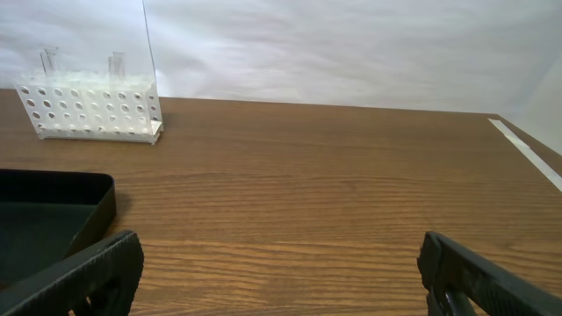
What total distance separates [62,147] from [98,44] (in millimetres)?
230

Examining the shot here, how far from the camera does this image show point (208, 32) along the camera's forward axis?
54.0 centimetres

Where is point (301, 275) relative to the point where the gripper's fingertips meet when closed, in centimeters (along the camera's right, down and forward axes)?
(2.2, 8.2, 18.4)

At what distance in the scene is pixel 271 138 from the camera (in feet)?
1.639

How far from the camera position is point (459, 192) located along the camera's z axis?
0.412 metres

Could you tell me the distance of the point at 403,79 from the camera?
606 millimetres

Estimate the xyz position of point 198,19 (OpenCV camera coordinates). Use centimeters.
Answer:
(-14.8, -26.0, 52.7)

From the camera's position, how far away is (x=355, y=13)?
527 millimetres

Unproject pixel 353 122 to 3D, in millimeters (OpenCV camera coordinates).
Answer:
(147, -76, 572)

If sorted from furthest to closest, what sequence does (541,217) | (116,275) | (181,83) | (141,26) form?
(181,83) > (141,26) > (541,217) > (116,275)

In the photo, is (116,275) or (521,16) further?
(521,16)

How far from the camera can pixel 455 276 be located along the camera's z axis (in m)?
0.078

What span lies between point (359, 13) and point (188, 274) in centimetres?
51.4

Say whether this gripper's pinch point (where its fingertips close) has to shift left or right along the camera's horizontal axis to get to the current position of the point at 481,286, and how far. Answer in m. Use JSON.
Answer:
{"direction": "right", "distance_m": 0.049}

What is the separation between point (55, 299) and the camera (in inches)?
2.55

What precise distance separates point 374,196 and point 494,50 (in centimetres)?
44.7

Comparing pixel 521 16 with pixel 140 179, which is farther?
pixel 521 16

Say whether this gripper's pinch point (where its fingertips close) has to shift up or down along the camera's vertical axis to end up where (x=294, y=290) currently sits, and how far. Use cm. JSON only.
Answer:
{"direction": "down", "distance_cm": 9.1}

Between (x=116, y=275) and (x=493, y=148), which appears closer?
(x=116, y=275)

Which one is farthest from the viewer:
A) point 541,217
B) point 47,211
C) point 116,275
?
point 541,217

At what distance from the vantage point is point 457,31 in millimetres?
550

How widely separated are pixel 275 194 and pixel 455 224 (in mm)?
229

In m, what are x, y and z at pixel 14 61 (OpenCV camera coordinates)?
(-0.510, -0.192, 0.551)

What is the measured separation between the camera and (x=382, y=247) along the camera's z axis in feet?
1.049

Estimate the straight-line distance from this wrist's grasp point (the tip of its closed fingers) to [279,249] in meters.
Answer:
0.218

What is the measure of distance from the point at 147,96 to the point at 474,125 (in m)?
0.638

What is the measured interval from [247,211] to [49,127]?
349 millimetres
